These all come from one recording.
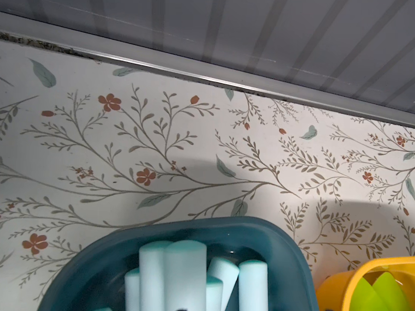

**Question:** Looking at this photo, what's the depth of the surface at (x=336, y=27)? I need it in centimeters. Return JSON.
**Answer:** {"estimate_cm": 26.7}

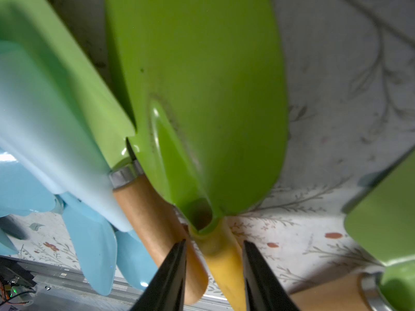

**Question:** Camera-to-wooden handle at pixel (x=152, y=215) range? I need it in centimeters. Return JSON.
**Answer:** {"estimate_cm": 8.7}

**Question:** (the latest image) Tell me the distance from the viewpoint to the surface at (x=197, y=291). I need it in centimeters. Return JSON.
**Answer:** {"estimate_cm": 9.7}

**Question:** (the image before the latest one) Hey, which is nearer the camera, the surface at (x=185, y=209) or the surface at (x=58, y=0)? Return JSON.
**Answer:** {"estimate": "surface at (x=185, y=209)"}

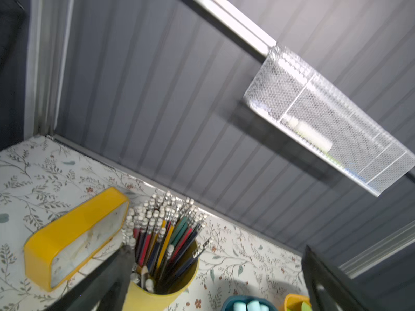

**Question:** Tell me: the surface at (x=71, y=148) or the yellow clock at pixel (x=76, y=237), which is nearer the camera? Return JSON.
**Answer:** {"estimate": "yellow clock at pixel (x=76, y=237)"}

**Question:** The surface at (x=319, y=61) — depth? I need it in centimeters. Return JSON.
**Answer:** {"estimate_cm": 38.6}

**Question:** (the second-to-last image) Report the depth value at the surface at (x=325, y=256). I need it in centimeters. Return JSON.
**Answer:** {"estimate_cm": 11.0}

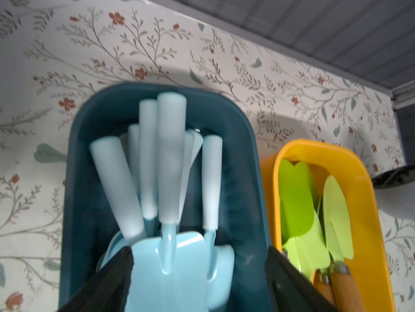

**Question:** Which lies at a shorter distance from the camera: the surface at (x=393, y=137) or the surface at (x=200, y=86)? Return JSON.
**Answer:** {"estimate": "surface at (x=200, y=86)"}

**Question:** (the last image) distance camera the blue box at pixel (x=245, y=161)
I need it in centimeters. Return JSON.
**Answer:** {"estimate_cm": 19.3}

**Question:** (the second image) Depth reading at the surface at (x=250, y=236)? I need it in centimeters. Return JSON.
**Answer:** {"estimate_cm": 11.7}

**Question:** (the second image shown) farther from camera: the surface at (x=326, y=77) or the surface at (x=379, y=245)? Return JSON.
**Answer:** {"estimate": "surface at (x=379, y=245)"}

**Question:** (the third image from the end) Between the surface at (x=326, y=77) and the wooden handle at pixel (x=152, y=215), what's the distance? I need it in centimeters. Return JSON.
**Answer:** {"estimate_cm": 9.1}

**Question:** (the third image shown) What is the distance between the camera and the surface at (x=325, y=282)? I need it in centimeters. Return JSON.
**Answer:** {"estimate_cm": 7.2}

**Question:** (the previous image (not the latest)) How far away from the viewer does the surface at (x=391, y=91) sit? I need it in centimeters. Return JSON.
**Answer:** {"estimate_cm": 40.0}

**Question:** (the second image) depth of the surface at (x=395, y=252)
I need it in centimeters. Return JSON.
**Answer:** {"estimate_cm": 7.9}

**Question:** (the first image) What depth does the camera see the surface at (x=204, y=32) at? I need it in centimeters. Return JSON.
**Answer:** {"estimate_cm": 29.5}

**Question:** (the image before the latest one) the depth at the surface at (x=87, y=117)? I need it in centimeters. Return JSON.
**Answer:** {"estimate_cm": 50.1}

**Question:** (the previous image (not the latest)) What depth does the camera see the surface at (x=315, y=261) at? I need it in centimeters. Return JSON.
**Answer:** {"estimate_cm": 8.0}

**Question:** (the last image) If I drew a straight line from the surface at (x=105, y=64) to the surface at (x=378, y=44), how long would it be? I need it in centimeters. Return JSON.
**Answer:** {"estimate_cm": 49.8}

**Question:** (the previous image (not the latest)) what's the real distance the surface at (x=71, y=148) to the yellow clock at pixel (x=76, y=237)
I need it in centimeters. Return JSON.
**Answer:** {"estimate_cm": 34.8}

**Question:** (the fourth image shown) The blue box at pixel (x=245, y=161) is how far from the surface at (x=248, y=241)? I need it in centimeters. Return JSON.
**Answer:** {"estimate_cm": 8.0}

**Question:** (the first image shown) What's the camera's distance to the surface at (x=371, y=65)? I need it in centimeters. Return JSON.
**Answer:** {"estimate_cm": 30.4}

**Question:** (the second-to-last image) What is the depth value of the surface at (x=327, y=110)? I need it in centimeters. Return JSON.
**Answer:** {"estimate_cm": 32.6}

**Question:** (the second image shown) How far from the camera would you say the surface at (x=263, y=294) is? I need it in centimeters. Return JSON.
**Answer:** {"estimate_cm": 6.4}

